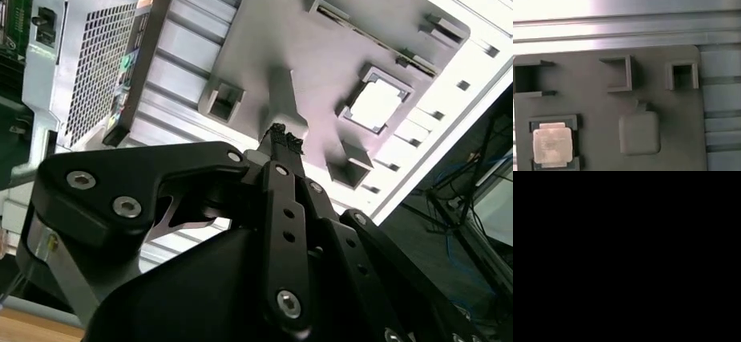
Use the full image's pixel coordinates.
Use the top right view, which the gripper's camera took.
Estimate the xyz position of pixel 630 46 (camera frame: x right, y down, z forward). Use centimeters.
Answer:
(0.5, -4.6, 37.4)

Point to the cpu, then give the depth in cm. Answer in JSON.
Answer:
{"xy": [553, 144], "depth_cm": 36.1}

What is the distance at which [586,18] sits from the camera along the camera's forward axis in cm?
37.7

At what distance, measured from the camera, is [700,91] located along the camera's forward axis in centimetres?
36.4

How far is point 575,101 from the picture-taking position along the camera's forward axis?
0.37 metres

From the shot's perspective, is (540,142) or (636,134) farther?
(540,142)

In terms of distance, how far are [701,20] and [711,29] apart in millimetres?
16

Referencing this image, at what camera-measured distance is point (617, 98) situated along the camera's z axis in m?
0.37

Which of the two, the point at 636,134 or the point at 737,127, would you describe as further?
the point at 737,127

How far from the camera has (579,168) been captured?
0.36 metres

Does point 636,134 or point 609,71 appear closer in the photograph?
point 636,134

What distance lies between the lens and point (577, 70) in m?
0.37

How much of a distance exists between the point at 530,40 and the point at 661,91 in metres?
0.17

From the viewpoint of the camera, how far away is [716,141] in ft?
1.21

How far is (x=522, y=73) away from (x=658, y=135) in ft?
0.63

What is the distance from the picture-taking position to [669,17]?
1.212 ft

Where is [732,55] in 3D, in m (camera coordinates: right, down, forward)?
(0.126, -0.036, 0.364)

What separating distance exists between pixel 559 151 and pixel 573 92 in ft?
0.22
